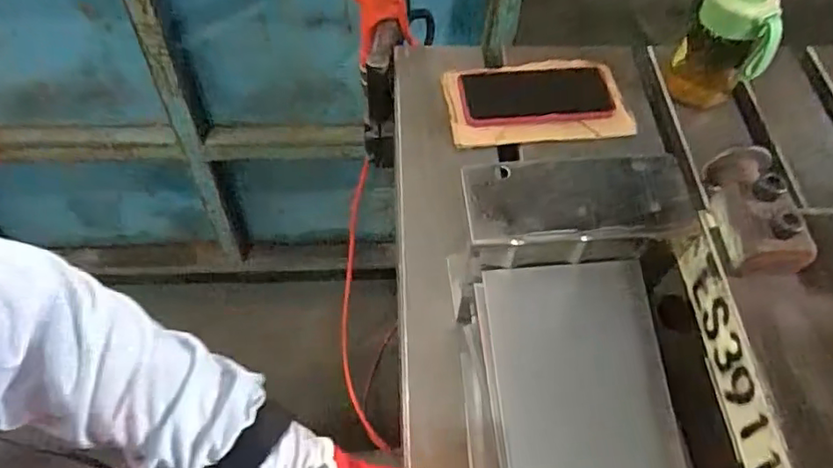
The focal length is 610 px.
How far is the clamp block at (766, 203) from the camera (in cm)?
40.9
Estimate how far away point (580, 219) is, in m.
0.436
